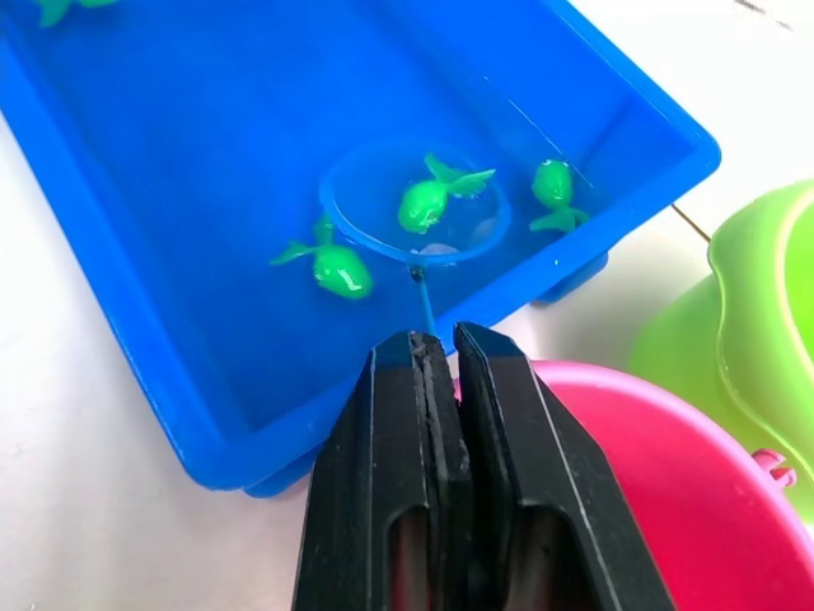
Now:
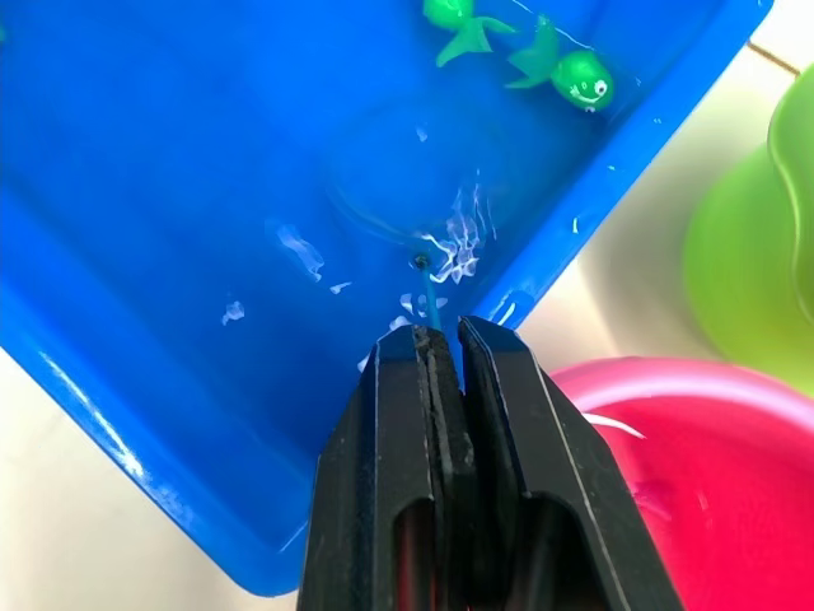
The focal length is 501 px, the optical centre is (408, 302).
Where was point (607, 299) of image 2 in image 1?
hidden
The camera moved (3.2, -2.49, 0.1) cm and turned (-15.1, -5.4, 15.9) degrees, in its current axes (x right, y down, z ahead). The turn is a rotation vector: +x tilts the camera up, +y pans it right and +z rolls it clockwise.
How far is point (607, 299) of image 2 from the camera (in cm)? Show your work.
Same point in image 1: hidden, so can't triangulate
Estimated depth ≈ 17.8 cm
